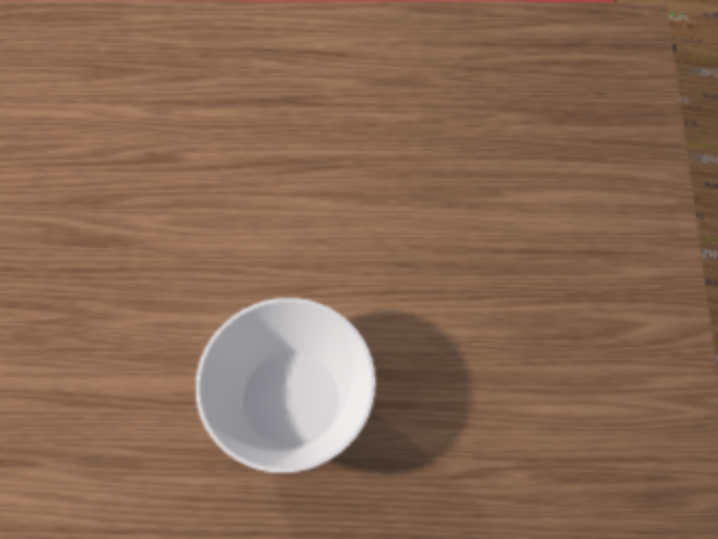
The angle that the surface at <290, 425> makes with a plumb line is 90°.
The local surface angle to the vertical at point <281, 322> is 27°.
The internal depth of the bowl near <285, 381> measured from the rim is 30 mm.
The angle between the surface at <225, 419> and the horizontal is 62°.
